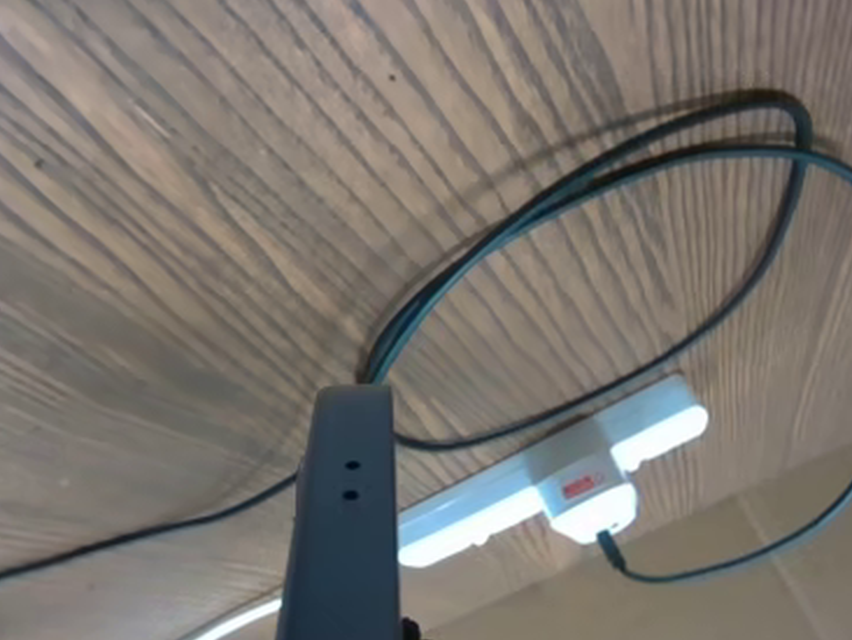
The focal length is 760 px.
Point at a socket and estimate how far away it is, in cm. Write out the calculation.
Pixel: (664, 431)
Opposite edges: (417, 567), (706, 422)
Apparent span = sqrt((706 - 417)^2 + (567 - 422)^2) = 323 px
Physical span ≈ 20.3 cm
Distance = focal length * physical span / apparent span = 760 * 20.3 / 323 = 47.8 cm
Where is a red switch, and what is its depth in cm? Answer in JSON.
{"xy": [578, 489], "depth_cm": 42.4}
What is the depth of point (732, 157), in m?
0.262
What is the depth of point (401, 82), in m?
0.198
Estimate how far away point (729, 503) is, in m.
0.770
